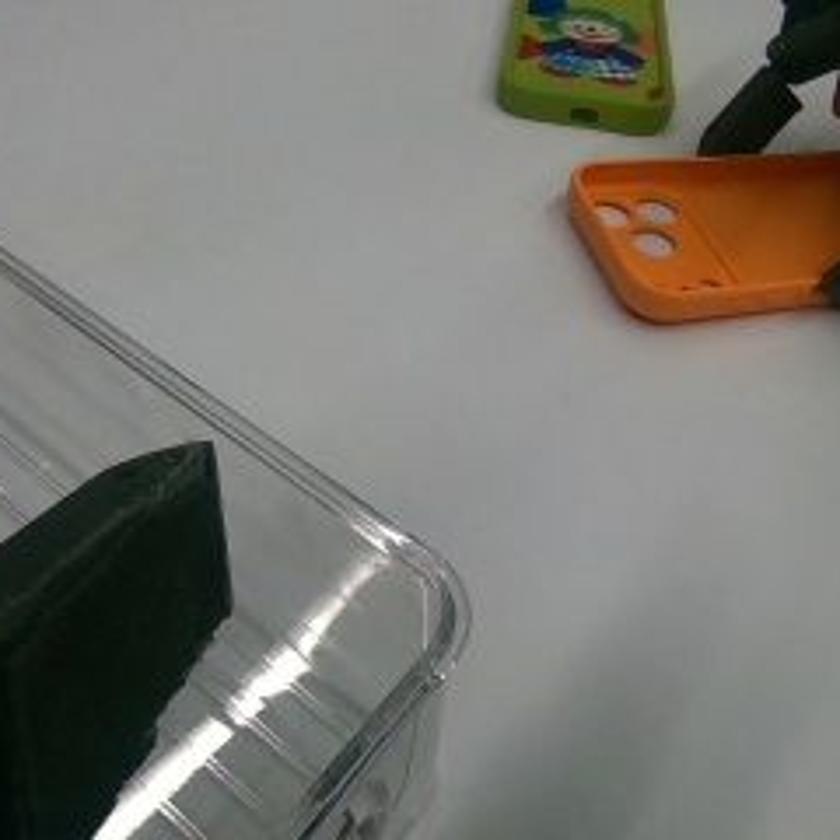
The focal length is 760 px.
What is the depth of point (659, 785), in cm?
15.5
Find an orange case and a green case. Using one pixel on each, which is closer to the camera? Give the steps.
Orange case: pixel (722, 236), depth: about 27.6 cm
Green case: pixel (586, 61), depth: about 33.5 cm
Depths: 27.6 < 33.5
Answer: orange case
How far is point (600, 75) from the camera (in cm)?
32.8
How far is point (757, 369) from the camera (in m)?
0.237
